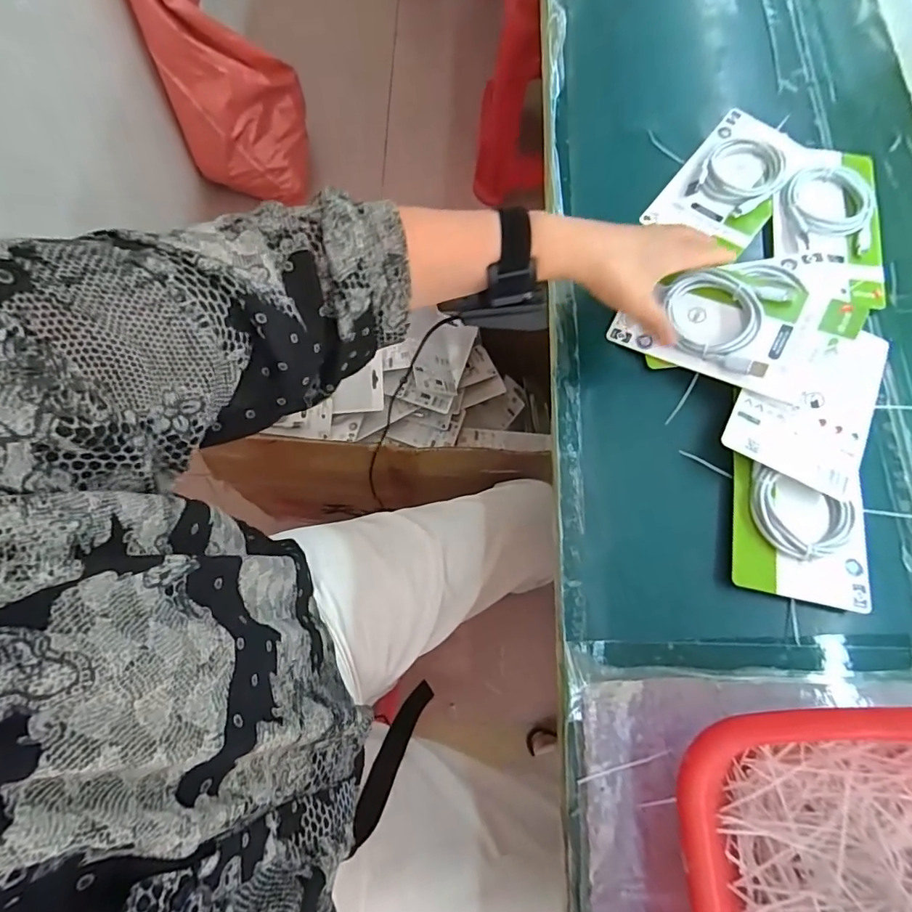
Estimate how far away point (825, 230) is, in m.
0.474
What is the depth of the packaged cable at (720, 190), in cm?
50.0
